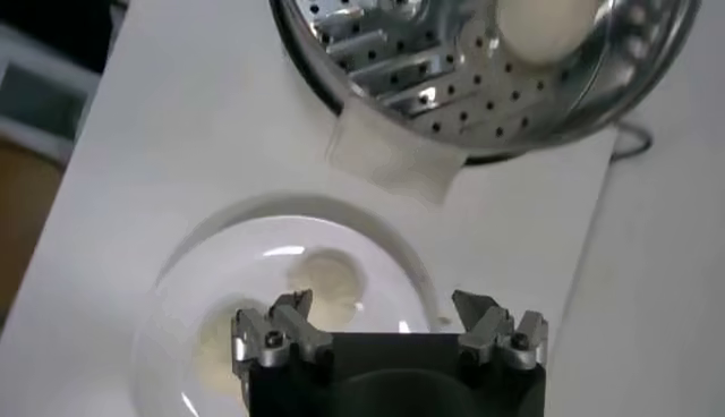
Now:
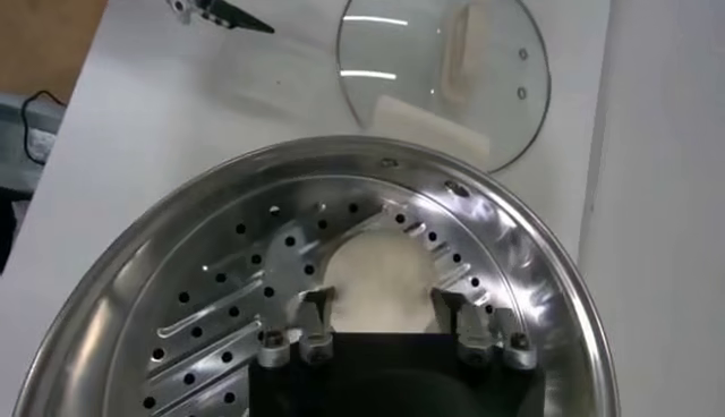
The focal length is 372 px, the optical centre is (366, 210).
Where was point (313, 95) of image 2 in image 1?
out of view
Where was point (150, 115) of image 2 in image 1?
out of view
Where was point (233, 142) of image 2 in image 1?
out of view
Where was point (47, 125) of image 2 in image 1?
out of view
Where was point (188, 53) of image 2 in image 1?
out of view
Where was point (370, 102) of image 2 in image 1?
out of view
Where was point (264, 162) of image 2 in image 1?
out of view
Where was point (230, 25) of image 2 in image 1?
out of view
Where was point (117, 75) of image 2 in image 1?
out of view
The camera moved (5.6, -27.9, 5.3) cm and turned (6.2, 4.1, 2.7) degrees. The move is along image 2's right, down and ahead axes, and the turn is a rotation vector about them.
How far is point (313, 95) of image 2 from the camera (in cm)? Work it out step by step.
In image 1: out of view, so can't triangulate
Depth by eye ≈ 42.2 cm
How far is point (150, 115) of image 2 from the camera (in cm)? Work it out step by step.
In image 1: out of view, so can't triangulate
Depth by eye ≈ 38.2 cm
